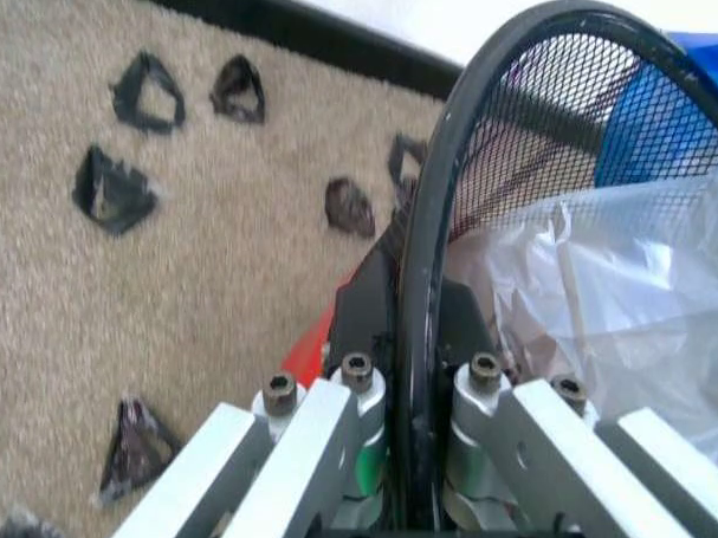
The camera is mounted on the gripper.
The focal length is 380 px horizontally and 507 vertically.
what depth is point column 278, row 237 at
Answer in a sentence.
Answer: That's 0.389 meters.
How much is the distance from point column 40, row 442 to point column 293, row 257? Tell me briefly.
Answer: Somewhere around 0.224 meters.
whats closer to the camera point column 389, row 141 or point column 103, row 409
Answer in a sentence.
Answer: Point column 103, row 409 is closer to the camera.
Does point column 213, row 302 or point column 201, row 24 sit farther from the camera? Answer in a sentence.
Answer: That would be point column 201, row 24.
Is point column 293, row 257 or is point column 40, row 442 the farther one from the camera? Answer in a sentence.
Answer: Point column 293, row 257 is the farther one.
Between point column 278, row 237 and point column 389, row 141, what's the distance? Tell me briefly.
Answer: Straight line: 0.176 meters.
